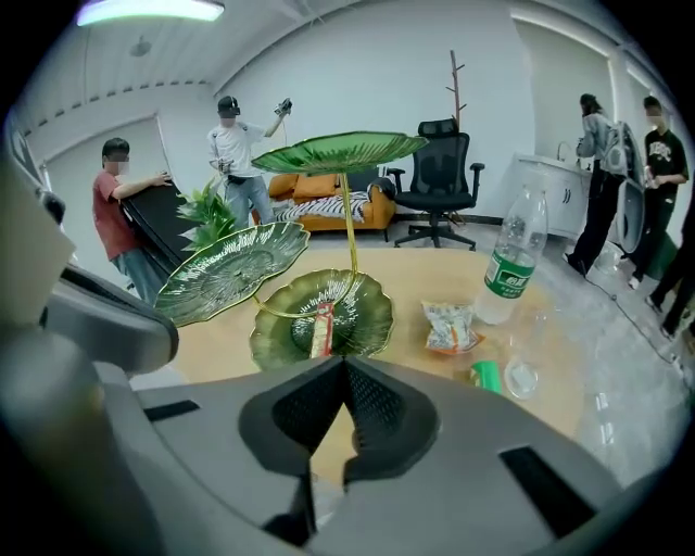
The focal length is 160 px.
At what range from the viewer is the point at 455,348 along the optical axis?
0.605 ft

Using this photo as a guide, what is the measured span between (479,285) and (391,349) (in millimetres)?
239

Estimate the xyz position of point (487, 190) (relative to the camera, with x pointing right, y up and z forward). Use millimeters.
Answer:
(1468, 908, 1291)

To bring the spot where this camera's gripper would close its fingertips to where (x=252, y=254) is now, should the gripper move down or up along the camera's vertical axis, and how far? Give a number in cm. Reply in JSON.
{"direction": "up", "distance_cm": 8.7}

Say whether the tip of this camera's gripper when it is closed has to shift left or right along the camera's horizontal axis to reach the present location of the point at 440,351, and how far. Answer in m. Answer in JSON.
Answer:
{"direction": "right", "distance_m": 0.132}

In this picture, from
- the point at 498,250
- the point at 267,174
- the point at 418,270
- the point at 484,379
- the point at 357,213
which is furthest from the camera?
the point at 267,174

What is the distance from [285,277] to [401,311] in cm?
33.7

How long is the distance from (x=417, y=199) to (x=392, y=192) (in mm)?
410

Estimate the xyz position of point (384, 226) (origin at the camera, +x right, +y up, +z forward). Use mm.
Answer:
(348, 460, 1425)

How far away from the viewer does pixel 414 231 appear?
1517mm

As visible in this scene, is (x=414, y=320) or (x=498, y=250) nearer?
(x=498, y=250)

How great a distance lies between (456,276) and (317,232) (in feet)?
6.320

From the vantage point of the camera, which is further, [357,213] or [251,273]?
[357,213]

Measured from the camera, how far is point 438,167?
1.144 metres

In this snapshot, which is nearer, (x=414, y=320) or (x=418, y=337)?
(x=418, y=337)

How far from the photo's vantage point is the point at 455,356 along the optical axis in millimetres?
200

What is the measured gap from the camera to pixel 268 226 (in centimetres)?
24.2

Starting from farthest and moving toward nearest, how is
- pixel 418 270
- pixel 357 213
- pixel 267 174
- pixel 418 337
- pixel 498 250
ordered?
pixel 267 174 → pixel 357 213 → pixel 418 270 → pixel 418 337 → pixel 498 250

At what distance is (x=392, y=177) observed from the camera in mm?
1562

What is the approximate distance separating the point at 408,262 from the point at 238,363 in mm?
440

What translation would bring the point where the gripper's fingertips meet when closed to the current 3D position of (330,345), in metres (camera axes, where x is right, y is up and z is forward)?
(-0.014, -0.039, 0.105)

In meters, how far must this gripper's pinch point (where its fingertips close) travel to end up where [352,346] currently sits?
0.138

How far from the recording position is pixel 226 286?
0.180m

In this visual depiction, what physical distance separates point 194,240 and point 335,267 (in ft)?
1.226

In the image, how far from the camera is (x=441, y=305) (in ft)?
0.817

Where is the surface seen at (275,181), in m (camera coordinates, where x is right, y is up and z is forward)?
(-0.986, 1.332, 2.007)

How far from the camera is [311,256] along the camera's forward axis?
0.537 meters
